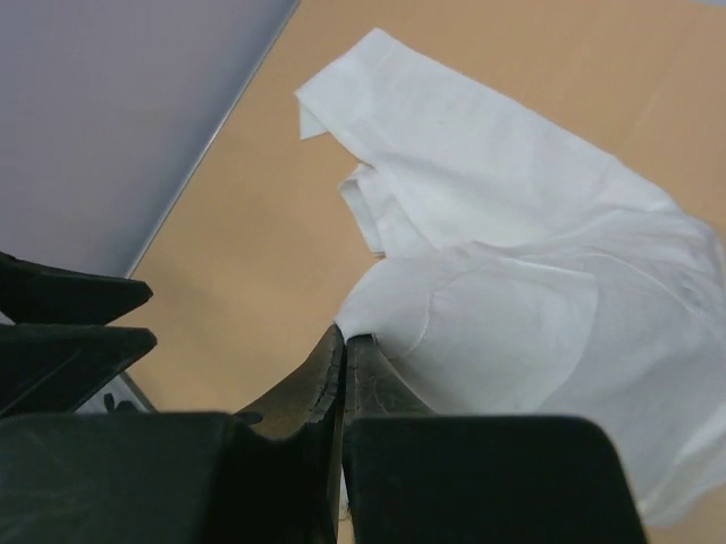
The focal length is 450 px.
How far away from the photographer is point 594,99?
0.447 meters

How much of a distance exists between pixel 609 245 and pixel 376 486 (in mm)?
404

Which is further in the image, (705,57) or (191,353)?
(191,353)

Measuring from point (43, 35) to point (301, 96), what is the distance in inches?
11.74

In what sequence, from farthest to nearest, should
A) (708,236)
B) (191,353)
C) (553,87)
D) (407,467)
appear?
(191,353) → (553,87) → (708,236) → (407,467)

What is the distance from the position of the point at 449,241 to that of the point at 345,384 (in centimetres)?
38.9

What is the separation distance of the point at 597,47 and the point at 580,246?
9.02 inches

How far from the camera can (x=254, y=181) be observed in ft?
2.023

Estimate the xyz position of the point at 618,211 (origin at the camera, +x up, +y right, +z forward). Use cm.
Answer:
(5.8, 22.9, 40.2)

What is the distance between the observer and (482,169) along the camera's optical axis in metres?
0.477

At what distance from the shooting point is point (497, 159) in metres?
0.472

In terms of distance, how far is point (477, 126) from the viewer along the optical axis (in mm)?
490

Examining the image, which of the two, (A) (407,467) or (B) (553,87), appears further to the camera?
(B) (553,87)

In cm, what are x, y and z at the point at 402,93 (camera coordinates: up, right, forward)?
(22.2, 4.5, 54.6)

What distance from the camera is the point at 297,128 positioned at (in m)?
0.608

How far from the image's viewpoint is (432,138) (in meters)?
0.511

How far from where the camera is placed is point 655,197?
396 mm
